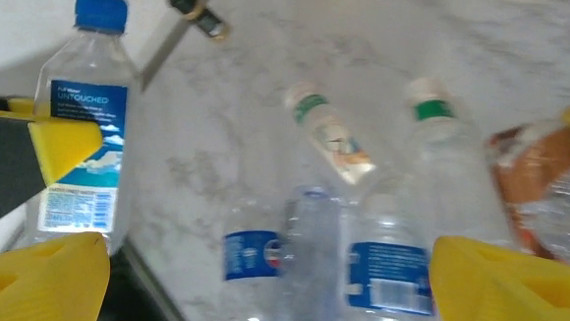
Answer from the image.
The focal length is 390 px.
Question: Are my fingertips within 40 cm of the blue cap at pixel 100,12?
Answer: yes

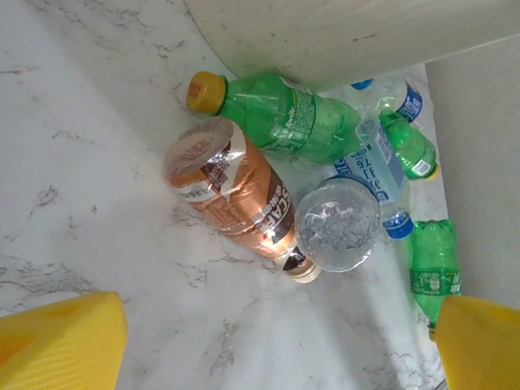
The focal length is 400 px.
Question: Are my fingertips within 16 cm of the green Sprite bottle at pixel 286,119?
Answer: no

